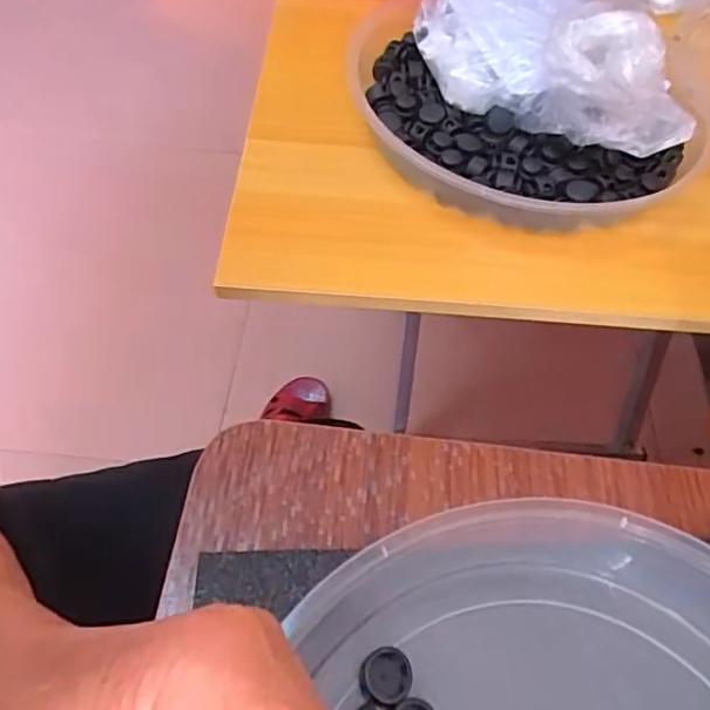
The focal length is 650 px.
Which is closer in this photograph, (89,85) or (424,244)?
(424,244)

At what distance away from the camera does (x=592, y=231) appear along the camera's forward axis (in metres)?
0.374

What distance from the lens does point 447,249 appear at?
14.57 inches

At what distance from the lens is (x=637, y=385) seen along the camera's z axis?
2.683 feet

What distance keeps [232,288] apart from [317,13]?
0.295 m

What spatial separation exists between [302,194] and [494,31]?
157 millimetres

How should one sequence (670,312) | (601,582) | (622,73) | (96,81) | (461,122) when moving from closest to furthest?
1. (601,582)
2. (622,73)
3. (670,312)
4. (461,122)
5. (96,81)

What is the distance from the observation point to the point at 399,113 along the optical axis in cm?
40.6

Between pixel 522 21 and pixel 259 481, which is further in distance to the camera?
pixel 522 21

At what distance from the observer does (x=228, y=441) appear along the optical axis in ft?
0.974

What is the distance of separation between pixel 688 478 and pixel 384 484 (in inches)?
5.76

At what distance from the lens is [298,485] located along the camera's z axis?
28.7 centimetres

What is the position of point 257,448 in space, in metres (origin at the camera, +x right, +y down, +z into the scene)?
(-0.042, 0.040, 0.292)

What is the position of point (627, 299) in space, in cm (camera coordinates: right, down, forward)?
(15.0, -3.1, 35.1)

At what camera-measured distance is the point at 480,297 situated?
13.78 inches

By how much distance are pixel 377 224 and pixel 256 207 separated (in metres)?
0.071

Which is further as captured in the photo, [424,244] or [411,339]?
[411,339]

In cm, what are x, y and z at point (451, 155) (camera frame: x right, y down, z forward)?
(5.9, -12.2, 38.4)

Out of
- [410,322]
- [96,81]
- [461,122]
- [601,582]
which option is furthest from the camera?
[96,81]

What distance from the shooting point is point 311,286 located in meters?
0.347

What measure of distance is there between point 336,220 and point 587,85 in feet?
0.514

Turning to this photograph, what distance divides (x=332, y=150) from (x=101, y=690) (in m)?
0.338

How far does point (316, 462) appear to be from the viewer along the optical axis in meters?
0.294
